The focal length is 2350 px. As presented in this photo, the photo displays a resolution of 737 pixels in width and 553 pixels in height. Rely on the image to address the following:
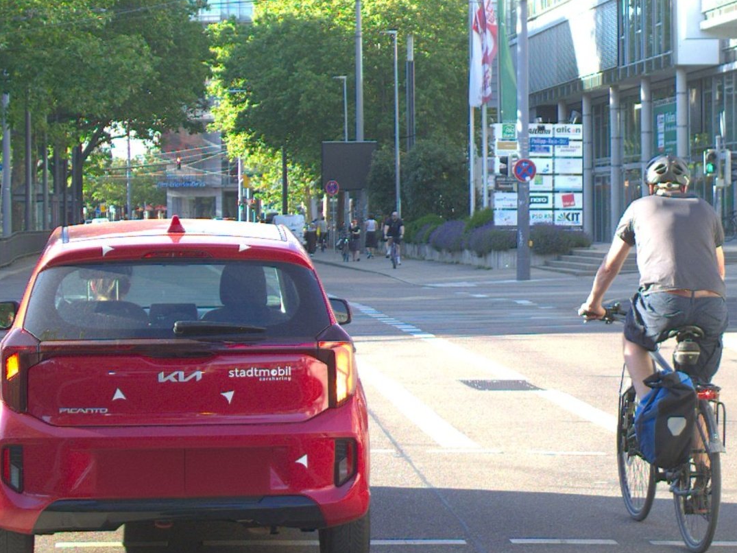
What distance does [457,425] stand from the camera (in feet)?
56.0

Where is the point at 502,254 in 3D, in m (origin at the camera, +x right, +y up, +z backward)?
(3.91, 0.62, -68.68)

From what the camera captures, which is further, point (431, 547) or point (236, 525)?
point (431, 547)

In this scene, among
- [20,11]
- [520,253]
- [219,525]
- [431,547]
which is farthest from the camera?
[520,253]

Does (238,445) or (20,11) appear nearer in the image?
(238,445)

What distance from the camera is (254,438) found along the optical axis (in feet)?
30.4

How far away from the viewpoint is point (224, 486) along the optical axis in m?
9.27

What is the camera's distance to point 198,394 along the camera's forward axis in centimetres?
921

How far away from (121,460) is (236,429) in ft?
1.54

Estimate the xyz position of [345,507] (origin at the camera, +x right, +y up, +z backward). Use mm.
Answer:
(-91, -904, -9304)

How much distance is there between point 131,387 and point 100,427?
20 centimetres

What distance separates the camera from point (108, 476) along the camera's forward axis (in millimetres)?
9202

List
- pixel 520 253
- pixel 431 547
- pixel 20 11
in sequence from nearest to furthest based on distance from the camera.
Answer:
pixel 431 547
pixel 20 11
pixel 520 253

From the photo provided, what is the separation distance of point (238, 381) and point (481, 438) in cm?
710

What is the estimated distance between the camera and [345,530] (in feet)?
30.4

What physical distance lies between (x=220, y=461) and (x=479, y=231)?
64.6 metres

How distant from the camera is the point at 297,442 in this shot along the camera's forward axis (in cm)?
925

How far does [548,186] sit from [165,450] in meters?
50.7

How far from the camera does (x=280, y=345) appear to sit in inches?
365

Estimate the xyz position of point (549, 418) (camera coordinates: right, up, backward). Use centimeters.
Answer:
(137, -107, -1784)

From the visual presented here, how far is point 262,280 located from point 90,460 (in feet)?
3.28

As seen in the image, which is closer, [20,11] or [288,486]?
[288,486]

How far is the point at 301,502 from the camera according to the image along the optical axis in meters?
9.23
